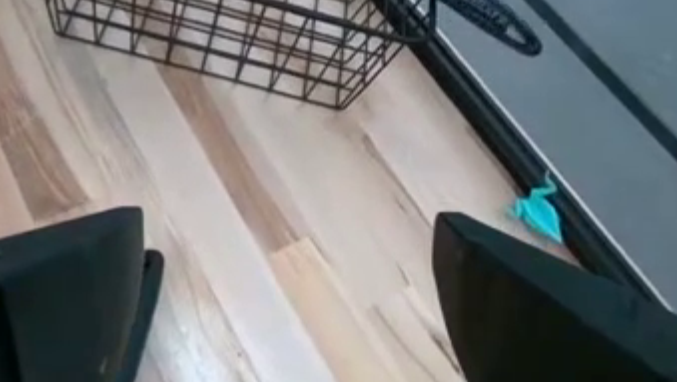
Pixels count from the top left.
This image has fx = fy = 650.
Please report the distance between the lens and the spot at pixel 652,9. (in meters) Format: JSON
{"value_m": 2.37}

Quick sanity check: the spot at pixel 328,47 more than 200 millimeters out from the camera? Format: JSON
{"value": true}

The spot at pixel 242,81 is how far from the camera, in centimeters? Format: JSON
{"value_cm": 51}

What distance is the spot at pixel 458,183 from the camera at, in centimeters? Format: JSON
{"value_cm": 54}

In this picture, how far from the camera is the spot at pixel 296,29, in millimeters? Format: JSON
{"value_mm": 562}

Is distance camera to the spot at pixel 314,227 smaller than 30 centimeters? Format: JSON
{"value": false}

